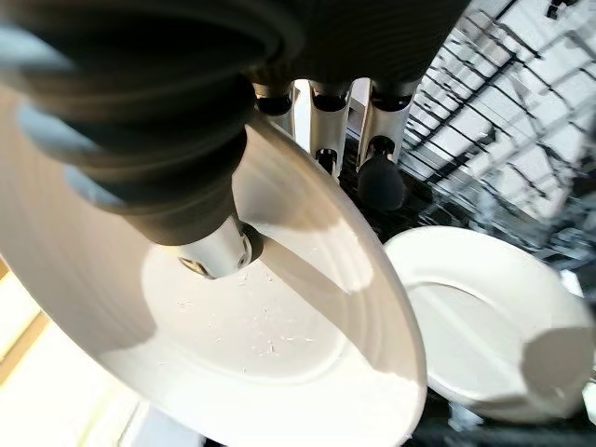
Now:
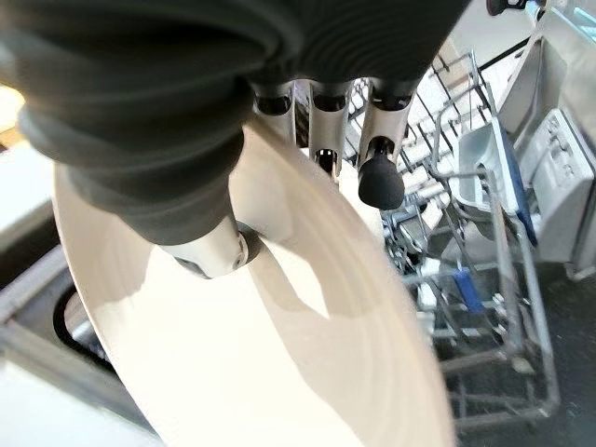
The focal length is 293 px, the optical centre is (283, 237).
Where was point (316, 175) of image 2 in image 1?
moved
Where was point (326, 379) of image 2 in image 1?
out of view
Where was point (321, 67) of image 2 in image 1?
on the gripper
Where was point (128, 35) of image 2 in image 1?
on the gripper
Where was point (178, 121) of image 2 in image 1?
on the gripper
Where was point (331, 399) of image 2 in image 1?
out of view
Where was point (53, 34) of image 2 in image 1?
on the gripper
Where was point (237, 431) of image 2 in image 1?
out of view
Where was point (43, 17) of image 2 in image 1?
on the gripper
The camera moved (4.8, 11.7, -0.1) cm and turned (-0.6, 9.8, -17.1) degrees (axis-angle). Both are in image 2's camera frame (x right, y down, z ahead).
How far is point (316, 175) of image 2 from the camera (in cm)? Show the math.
In image 1: it moved, so can't triangulate
Estimated depth ~ 7.5 cm
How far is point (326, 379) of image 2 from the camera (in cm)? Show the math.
In image 1: out of view, so can't triangulate
Estimated depth ~ 13.8 cm
